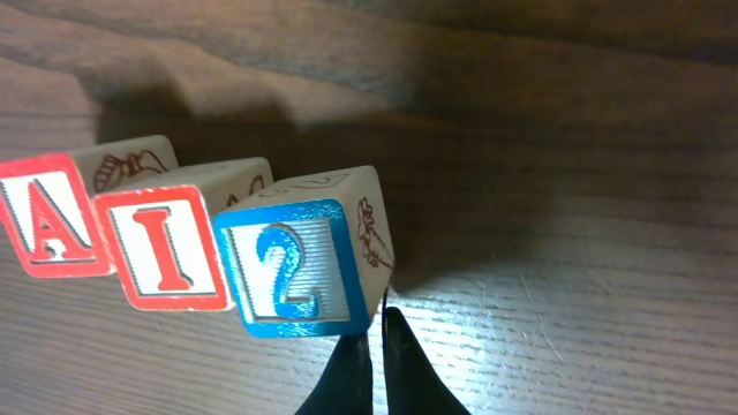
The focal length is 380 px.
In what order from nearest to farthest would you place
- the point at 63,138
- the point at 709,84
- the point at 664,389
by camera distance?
the point at 709,84 < the point at 664,389 < the point at 63,138

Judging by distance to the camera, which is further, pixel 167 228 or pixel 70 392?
pixel 70 392

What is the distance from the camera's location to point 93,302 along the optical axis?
13.8 centimetres

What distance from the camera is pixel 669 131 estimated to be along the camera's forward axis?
3.12 inches

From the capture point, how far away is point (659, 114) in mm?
79

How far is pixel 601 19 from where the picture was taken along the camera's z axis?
7.6 cm

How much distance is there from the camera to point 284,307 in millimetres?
78

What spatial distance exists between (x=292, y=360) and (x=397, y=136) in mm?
81

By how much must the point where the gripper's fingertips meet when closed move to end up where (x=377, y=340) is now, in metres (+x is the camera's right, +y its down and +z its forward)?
(0.004, 0.006, 0.018)

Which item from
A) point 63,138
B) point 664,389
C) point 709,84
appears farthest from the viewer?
point 63,138

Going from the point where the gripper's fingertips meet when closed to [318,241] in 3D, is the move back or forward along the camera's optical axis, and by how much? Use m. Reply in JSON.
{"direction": "back", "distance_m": 0.022}

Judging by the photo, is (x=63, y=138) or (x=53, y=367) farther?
(x=53, y=367)

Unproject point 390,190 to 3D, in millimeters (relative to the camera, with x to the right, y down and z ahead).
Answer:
(7, -4, 98)

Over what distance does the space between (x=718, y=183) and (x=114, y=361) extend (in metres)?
0.197

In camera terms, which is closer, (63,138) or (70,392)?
(63,138)

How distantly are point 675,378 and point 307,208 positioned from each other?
0.102 m

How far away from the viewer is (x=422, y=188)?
0.314ft

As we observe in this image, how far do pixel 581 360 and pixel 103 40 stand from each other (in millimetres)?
158

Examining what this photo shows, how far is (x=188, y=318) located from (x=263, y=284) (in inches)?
2.67

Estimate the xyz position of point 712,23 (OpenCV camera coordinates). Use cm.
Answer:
(6.7, -3.5, 7.2)

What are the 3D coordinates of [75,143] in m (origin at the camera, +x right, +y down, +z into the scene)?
(-0.092, -0.020, 0.118)

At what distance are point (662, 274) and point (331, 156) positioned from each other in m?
0.085

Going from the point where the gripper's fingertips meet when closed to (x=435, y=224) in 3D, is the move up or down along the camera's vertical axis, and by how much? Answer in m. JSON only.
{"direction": "up", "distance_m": 0.030}

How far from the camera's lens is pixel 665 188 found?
82 millimetres

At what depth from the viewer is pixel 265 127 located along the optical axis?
0.101 metres

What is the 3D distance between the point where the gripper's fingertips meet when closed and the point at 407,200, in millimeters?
38

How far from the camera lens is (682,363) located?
93mm
